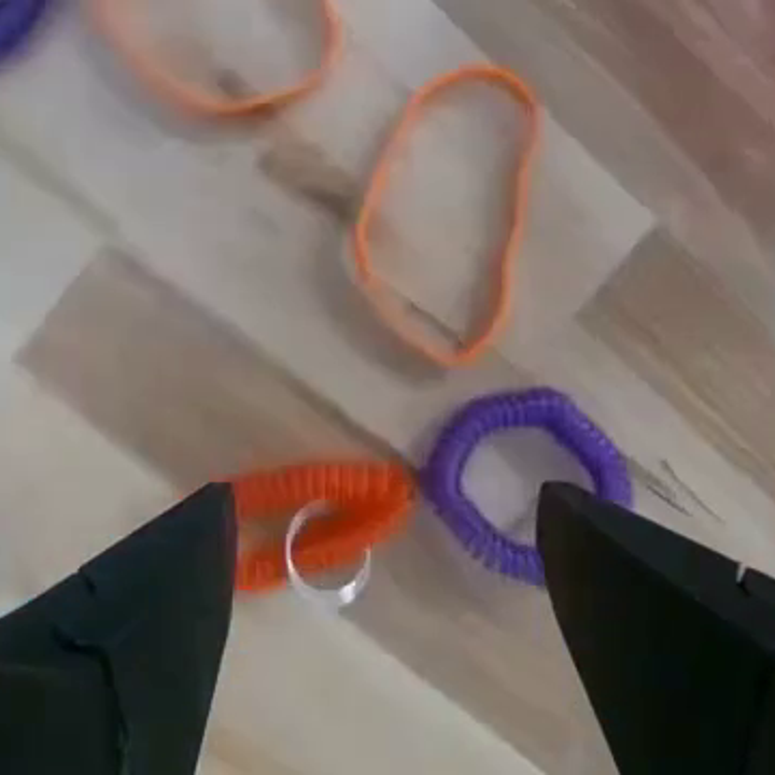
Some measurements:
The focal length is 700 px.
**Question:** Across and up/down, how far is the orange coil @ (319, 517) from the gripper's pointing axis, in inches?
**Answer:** To center the orange coil @ (319, 517) on the tool axis, the gripper moves 0.6 in to the left and 1.5 in down.

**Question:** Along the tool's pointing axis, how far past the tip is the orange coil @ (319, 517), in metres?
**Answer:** About 0.058 m along the axis.

